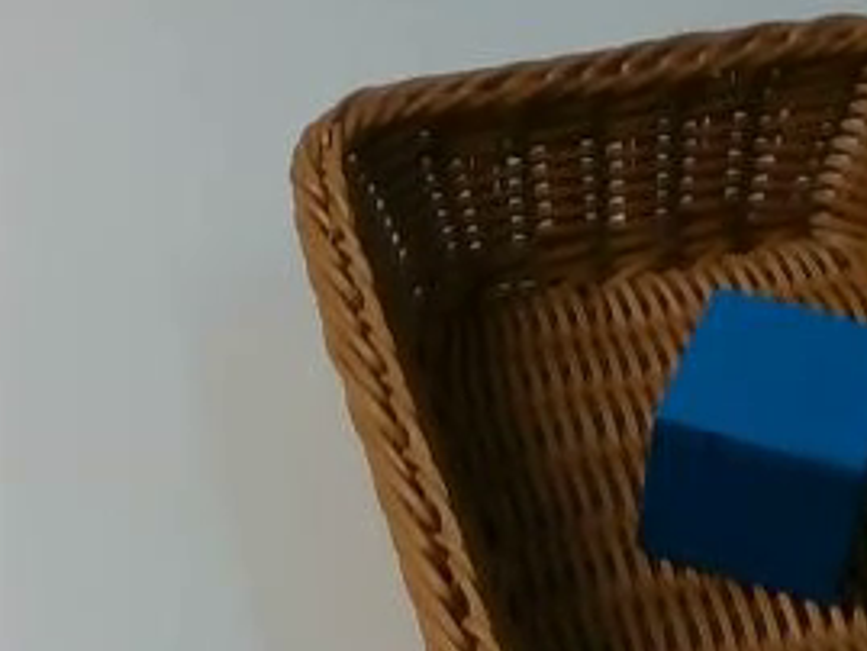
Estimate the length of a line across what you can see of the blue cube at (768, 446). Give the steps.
Physical size ≈ 6.8 cm
Endpoints: (733, 574), (806, 310)
Size in pixels = √((806 − 733)² + (574 − 310)²) = 274 px
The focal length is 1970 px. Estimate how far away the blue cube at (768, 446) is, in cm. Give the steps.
Distance = focal length × physical size ÷ size in pixels = 1970 × 6.8 ÷ 274 = 48.9 cm
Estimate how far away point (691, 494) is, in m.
0.491
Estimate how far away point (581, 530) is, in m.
0.526
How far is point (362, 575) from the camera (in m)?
0.533
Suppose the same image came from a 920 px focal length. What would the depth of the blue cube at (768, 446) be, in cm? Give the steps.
Distance = focal length × physical size ÷ size in pixels = 920 × 6.8 ÷ 274 = 22.8 cm
